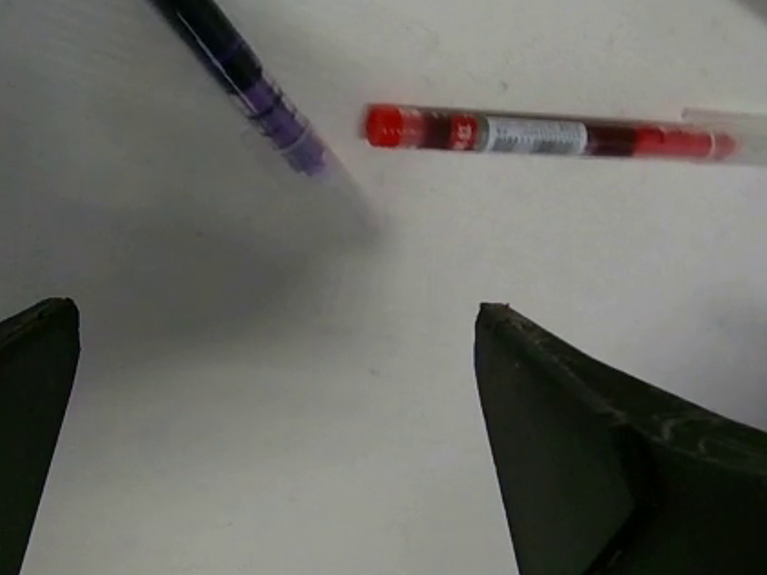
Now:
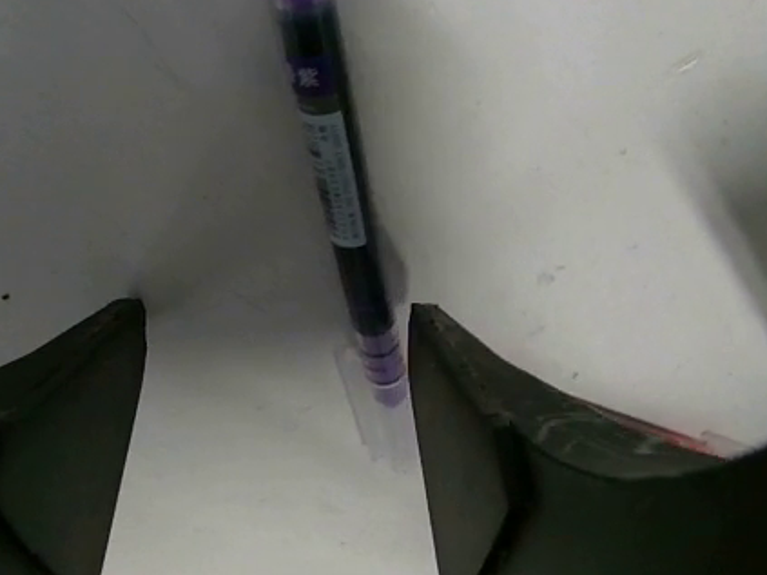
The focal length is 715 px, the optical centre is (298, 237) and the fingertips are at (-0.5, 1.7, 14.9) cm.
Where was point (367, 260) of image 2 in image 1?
out of view
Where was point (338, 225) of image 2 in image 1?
out of view
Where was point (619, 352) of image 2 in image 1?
[536, 43]
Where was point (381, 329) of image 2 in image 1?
[250, 77]
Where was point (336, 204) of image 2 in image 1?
out of view
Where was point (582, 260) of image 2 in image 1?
out of view
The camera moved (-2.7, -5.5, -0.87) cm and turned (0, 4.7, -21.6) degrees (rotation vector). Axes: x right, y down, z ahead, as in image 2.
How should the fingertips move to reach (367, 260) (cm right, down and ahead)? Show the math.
Match in image 1: out of view, so can't triangulate
Depth: about 14.0 cm
Right of the camera = (x - centre x) * depth / focal length = (367 - 298) * 14.0 / 715 = 1.4 cm
Down from the camera = (y - centre y) * depth / focal length = (260 - 237) * 14.0 / 715 = 0.5 cm
Offset = (right, down, depth) - fingertips = (1.4, 0.5, 14.0) - (-0.5, 1.7, 14.9) = (1.9, -1.2, -0.9) cm
Between the fingers? maybe
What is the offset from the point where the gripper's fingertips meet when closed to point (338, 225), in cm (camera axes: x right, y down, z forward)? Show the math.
Match in image 1: out of view, so can't triangulate
Depth: about 13.4 cm
Right of the camera = (x - centre x) * depth / focal length = (338 - 298) * 13.4 / 715 = 0.7 cm
Down from the camera = (y - centre y) * depth / focal length = (225 - 237) * 13.4 / 715 = -0.2 cm
Offset = (right, down, depth) - fingertips = (0.7, -0.2, 13.4) - (-0.5, 1.7, 14.9) = (1.2, -1.9, -1.5) cm
Between the fingers? no
